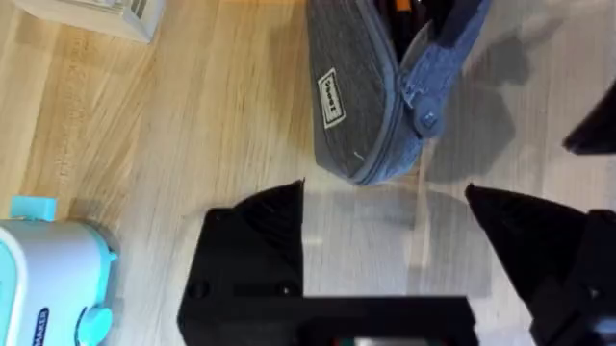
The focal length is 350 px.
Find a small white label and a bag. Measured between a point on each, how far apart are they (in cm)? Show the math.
Small white label: pixel (332, 107), depth ≈ 23.9 cm
Bag: pixel (381, 89), depth ≈ 19.7 cm
Offset across the image ≈ 2.4 cm
Depth offset = 23.9 − 19.7 = 4.2 cm
Straight-line distance = √(offset across the image² + depth offset²) = √(2.4² + 4.2²) = 4.8 cm
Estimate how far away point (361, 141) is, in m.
0.218
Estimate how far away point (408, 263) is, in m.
0.264
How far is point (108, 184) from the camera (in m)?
0.289
